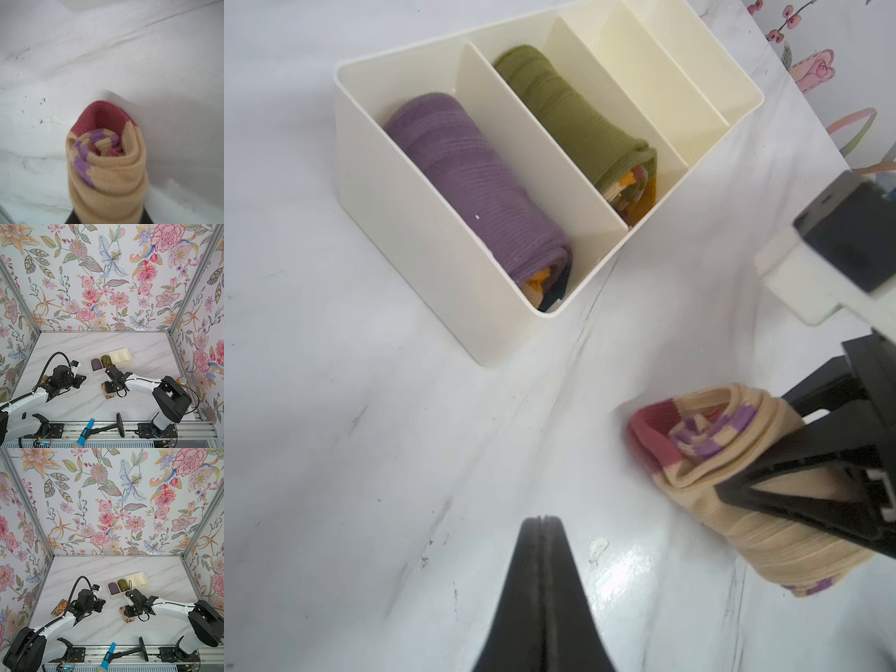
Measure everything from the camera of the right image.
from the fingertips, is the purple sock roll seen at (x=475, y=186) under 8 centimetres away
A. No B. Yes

A.

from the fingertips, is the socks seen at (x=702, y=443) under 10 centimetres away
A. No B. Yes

A.

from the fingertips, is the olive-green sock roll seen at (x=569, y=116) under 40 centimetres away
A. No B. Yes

B.

